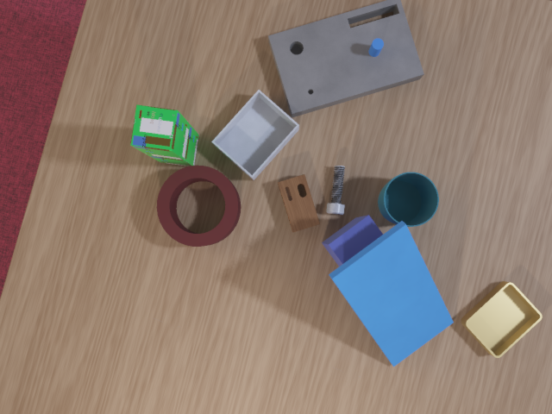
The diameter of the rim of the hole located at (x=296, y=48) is 0.8 in.
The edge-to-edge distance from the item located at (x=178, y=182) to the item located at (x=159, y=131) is 0.2 in.
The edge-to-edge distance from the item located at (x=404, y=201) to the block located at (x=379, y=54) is 5.0 in.
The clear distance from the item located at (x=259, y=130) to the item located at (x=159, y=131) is 1.0 in.
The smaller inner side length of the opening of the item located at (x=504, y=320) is 2.4 in.
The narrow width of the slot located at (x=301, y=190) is 0.4 in.
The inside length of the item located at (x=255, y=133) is 3.7 in.
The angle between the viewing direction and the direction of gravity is 3 degrees.
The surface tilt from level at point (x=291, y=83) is 0 degrees.
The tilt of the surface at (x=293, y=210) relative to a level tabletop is 0 degrees.
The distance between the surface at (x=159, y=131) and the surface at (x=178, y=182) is 4.6 in.
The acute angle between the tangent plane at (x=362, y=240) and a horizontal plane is 0 degrees.
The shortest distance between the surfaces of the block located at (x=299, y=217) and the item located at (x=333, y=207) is 0.6 in.
